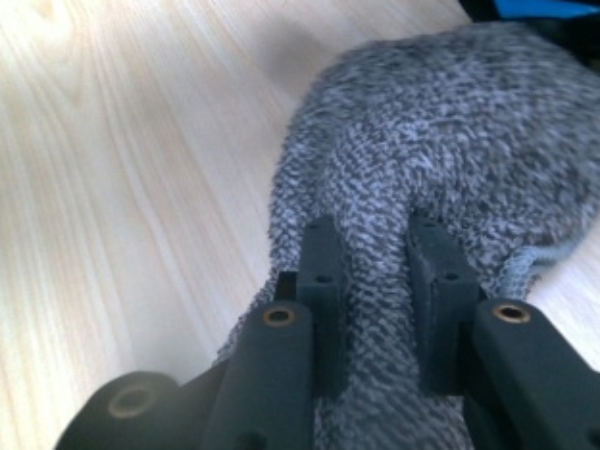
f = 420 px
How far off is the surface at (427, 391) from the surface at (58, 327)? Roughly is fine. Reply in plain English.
Measured in 3D, the distance from the surface at (58, 327) to the surface at (427, 391) is 5 in.
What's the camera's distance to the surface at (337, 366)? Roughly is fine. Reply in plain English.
The distance from the camera to the surface at (337, 366) is 3 in.
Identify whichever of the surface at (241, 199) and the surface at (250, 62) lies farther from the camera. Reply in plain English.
When the surface at (241, 199) and the surface at (250, 62) are compared by camera distance, the farther is the surface at (250, 62).
